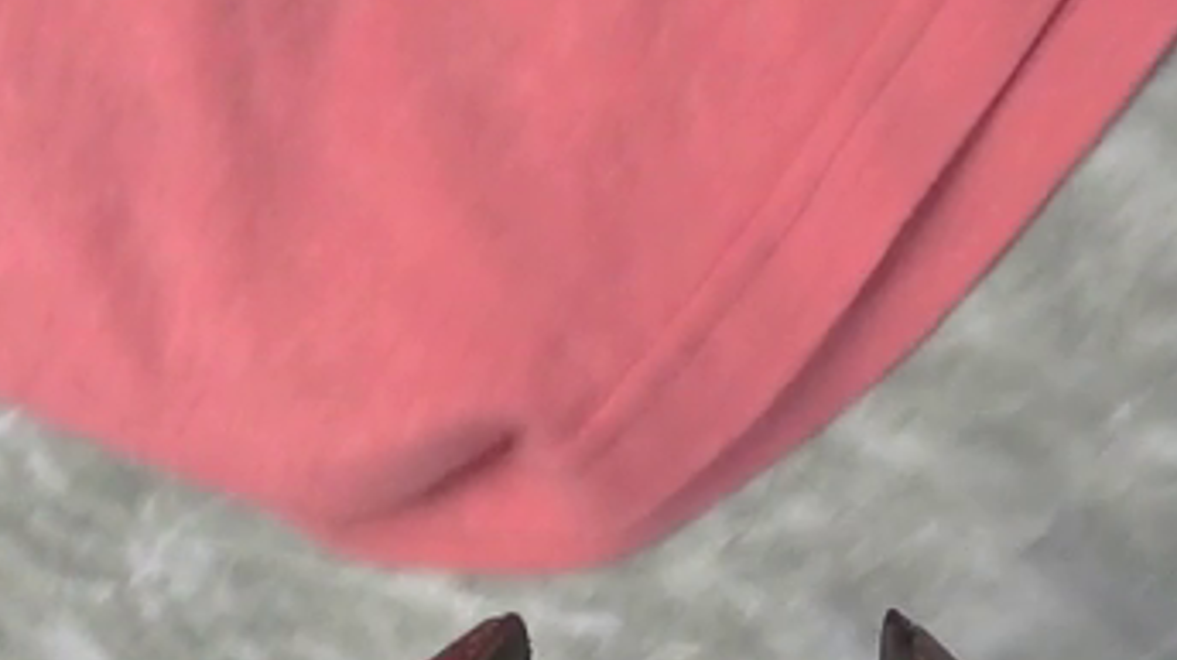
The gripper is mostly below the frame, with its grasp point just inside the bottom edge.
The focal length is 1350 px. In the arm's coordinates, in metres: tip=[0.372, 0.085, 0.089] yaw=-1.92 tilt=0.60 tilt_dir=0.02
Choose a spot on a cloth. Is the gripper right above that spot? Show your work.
Cloth: pixel (432, 107)
Spot straight below the gripper: (828, 456)
Gap right in the picture ≈ -0.066 m
Gap up in the picture ≈ 0.055 m
Picture right, in the arm's axes = (cos(yaw), sin(yaw)) = (cos(-1.92), sin(-1.92)) = (-0.342, -0.940)
Picture up, in the arm's axes = (-sin(yaw), cos(yaw)) = (0.940, -0.342)
Move = gap right · picture right + gap up · picture up = -0.066 · (-0.342, -0.940) + 0.055 · (0.940, -0.342) = (0.074, 0.043) m
Target = tip + move = (0.372, 0.085) + (0.074, 0.043) = (0.446, 0.128) m
Distance to move = √(0.074² + 0.043²) = 0.086 m
Lined up (within 0.02 m)? 0.086 ≥ 0.02, so no
